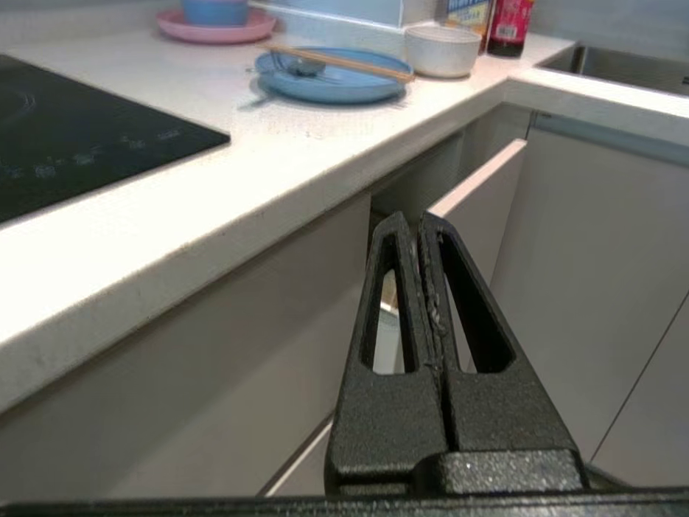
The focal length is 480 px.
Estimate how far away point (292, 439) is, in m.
0.62
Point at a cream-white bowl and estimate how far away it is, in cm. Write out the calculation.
Pixel: (443, 49)
Edge pixels: (406, 49), (477, 54)
Apparent size = √((477 - 406)² + (54 - 49)²) = 71 px
Actual size ≈ 10.1 cm
Depth = focal length × actual size / apparent size = 480 × 10.1 / 71 = 68.3 cm
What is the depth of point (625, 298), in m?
0.81
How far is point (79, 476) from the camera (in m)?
0.33
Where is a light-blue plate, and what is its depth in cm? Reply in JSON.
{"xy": [345, 89], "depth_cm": 52.9}
